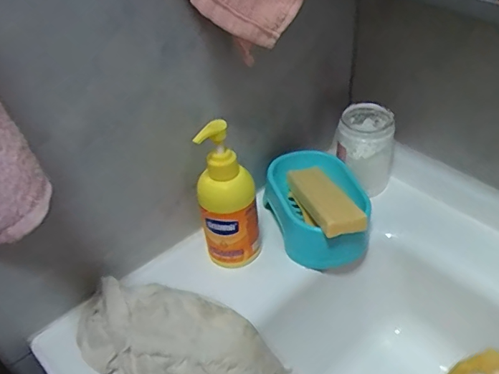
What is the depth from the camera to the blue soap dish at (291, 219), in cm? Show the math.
Edges: (317, 150), (318, 270)
Real size parallel to the image plane ≈ 14.9 cm
Size in pixels = sqrt((318 - 317)^2 + (270 - 150)^2) = 120 px
Focal length ≈ 470 px
Depth = focal length * real size / size in pixels = 470 * 14.9 / 120 = 58.4 cm
